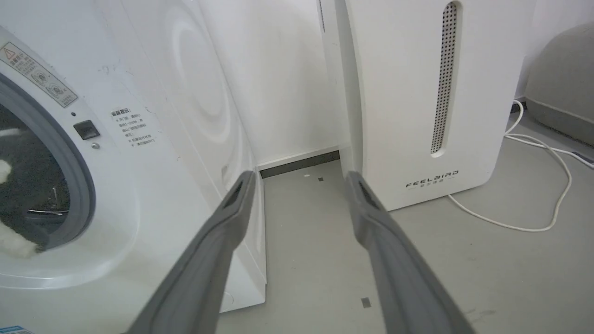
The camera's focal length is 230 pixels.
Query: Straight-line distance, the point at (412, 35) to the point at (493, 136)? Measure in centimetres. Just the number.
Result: 35.3
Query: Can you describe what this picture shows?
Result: A gripper's two dark fingers point toward a grey floor between two white appliances, with a white cable lying on the floor to the right.
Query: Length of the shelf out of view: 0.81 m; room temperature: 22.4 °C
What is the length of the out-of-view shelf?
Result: 0.81 m
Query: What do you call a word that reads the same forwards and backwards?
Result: A palindrome
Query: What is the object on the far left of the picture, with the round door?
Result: It looks like a white front-loading washing machine.
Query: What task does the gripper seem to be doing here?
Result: No clear task is visible; the empty gripper is just facing the floor between the objects.
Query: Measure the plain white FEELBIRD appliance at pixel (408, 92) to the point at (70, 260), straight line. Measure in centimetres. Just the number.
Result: 70.4
